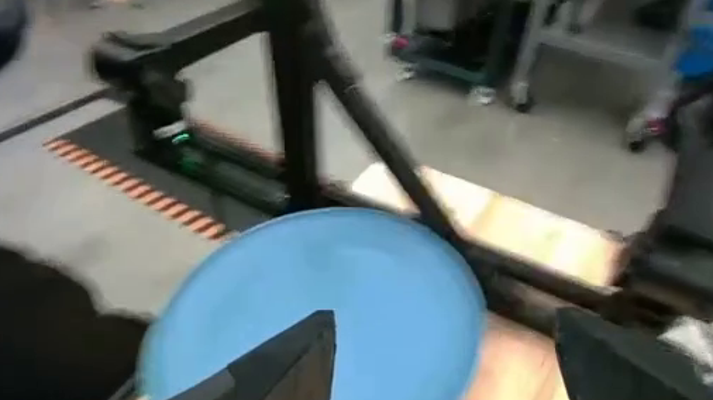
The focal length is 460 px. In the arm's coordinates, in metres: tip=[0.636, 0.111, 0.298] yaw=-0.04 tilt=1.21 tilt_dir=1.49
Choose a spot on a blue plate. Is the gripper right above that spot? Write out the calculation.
Blue plate: at (383, 331)
Where the gripper would land: below the picture
Gap right in the picture ≈ -0.003 m
Gap up in the picture ≈ 0.180 m
Picture right, in the arm's axes = (cos(yaw), sin(yaw)) = (cos(-0.04), sin(-0.04)) = (0.999, -0.040)
Picture up, in the arm's axes = (-sin(yaw), cos(yaw)) = (0.040, 0.999)
Move = gap right * picture right + gap up * picture up = -0.003 * (0.999, -0.040) + 0.180 * (0.040, 0.999) = (0.004, 0.180) m
Goal = tip + move = (0.636, 0.111) + (0.004, 0.180) = (0.640, 0.291) m
Length of the move = sqrt(0.004^2 + 0.180^2) = 0.180 m
Lined up (within 0.02 m)? 0.180 >= 0.02, so no
